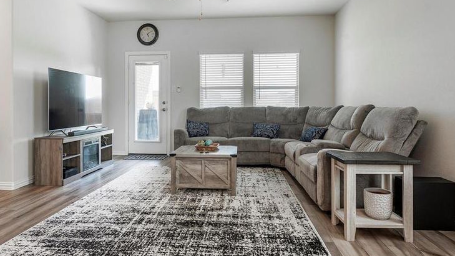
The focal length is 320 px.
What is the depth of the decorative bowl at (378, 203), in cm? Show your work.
Edge pixels: (377, 187), (377, 220)
Physical size ≈ 24.5 cm
Apparent size = 220 - 187 = 33 px
Distance from the camera = focal length · physical size / apparent size = 320 · 24.5 / 33 = 237.6 cm
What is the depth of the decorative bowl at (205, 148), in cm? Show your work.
Edge pixels: (194, 147), (219, 145)
Physical size ≈ 29.6 cm
Apparent size = √((219 - 194)² + (147 - 145)²) = 25 px
Distance from the camera = focal length · physical size / apparent size = 320 · 29.6 / 25 = 378.9 cm
